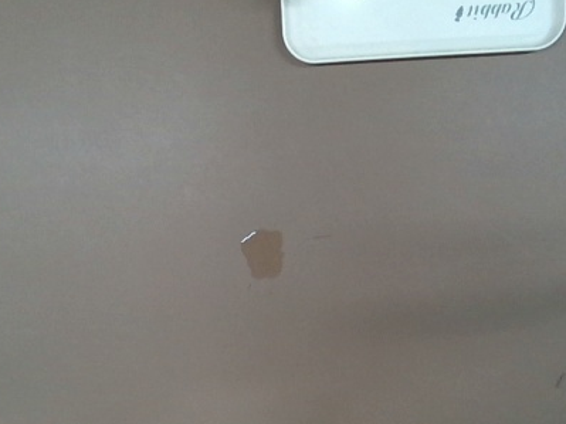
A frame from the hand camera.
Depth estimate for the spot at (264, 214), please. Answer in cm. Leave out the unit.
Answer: 63.7
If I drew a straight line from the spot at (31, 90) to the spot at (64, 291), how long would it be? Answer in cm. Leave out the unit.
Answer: 23.3
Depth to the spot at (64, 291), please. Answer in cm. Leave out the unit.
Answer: 64.2
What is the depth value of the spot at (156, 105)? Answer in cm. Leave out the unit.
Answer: 63.0
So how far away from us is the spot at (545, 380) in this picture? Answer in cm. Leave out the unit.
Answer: 64.7
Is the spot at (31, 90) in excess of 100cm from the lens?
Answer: No.
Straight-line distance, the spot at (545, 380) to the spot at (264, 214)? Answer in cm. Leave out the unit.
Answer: 39.2
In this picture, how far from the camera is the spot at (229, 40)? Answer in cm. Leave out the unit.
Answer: 62.6
